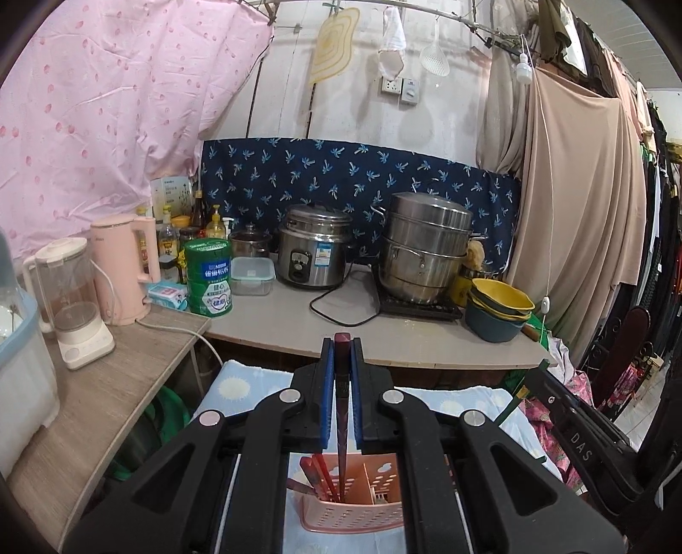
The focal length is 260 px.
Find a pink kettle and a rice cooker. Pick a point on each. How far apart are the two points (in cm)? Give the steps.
Pink kettle: pixel (131, 275), depth ≈ 45.0 cm
Rice cooker: pixel (316, 235), depth ≈ 80.1 cm
Difference in the image plane ≈ 41.2 cm
Depth difference = 80.1 − 45.0 = 35.1 cm
Straight-line distance = √(difference in the image plane² + depth difference²) = √(41.2² + 35.1²) = 54.1 cm
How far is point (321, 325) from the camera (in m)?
0.684
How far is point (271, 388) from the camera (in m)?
0.461
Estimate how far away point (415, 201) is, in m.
0.702
